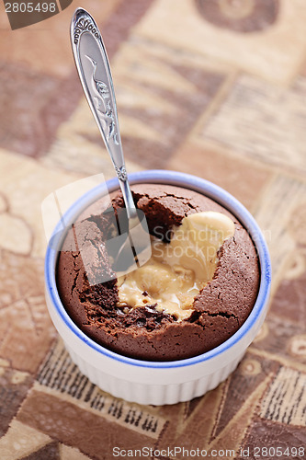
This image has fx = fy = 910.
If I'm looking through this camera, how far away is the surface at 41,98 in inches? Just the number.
19.0

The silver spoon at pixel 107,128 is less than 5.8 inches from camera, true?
no

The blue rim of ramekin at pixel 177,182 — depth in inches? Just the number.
15.5

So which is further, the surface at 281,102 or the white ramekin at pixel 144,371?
surface at 281,102

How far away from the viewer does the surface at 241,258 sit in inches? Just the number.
14.5

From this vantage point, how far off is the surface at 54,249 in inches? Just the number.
14.8

